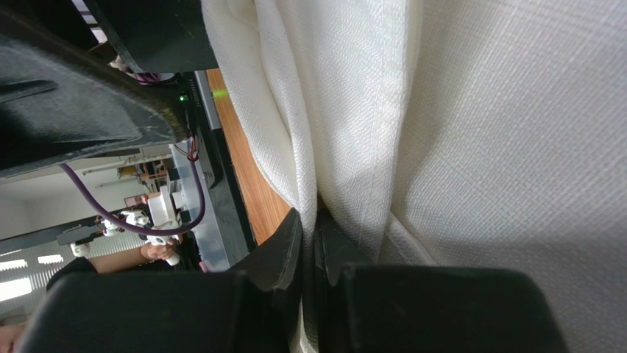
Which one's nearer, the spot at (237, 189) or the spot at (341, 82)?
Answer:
the spot at (341, 82)
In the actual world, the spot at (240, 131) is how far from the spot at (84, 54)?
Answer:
16.7 cm
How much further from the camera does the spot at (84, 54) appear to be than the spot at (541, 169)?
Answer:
2.3 cm
